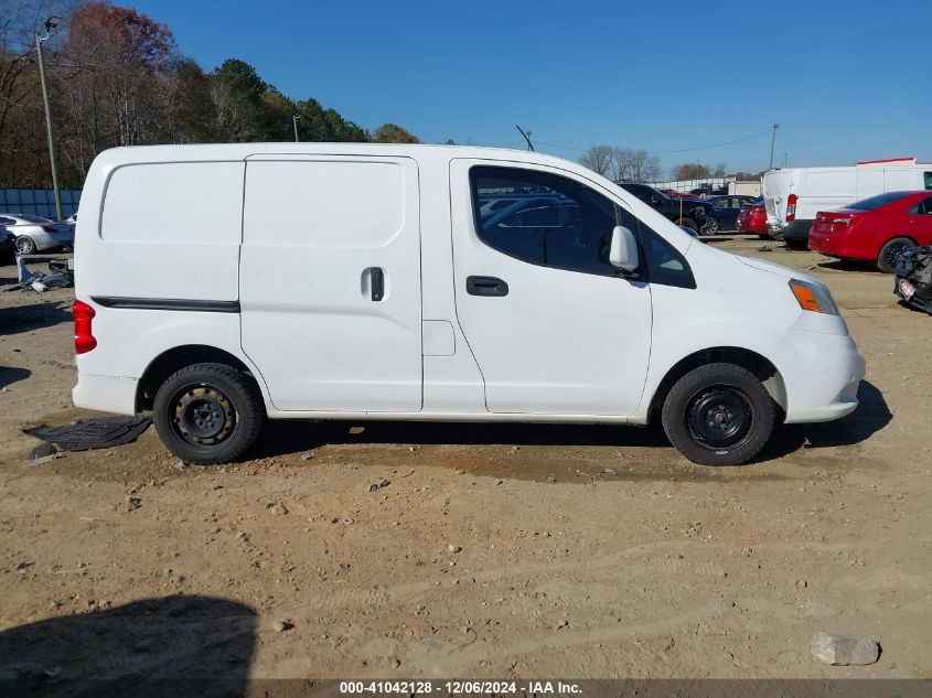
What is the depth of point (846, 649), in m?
2.934
